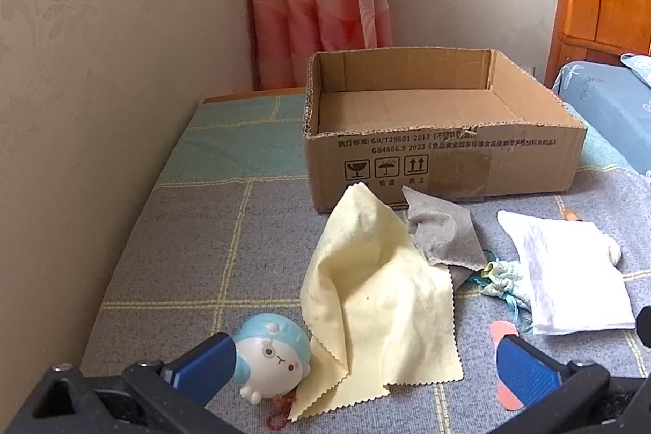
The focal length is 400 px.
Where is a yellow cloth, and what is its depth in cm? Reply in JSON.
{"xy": [378, 312], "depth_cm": 25.6}
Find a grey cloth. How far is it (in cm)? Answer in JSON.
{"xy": [441, 227], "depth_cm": 28.6}
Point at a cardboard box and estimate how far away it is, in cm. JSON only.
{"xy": [423, 139], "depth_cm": 30.7}
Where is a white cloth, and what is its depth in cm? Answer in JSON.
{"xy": [575, 288], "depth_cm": 25.9}
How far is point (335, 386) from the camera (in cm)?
23.3
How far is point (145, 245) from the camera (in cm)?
32.5
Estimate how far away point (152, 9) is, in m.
0.365
